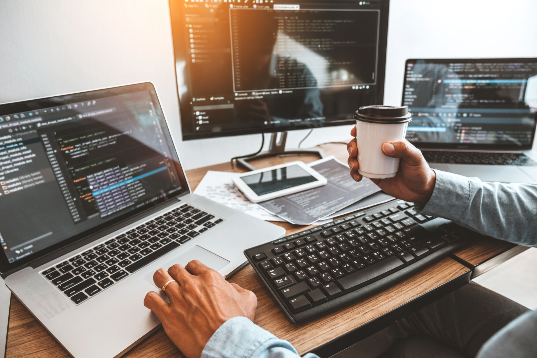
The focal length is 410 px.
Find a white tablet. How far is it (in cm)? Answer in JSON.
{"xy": [278, 180], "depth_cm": 94.7}
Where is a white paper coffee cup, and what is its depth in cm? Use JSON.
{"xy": [377, 135], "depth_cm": 64.1}
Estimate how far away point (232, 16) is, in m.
0.904
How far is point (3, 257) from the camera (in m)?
0.607
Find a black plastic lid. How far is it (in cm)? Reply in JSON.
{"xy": [383, 114], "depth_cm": 62.0}
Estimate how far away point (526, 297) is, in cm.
146.6
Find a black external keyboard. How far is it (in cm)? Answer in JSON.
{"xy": [352, 256], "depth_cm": 61.6}
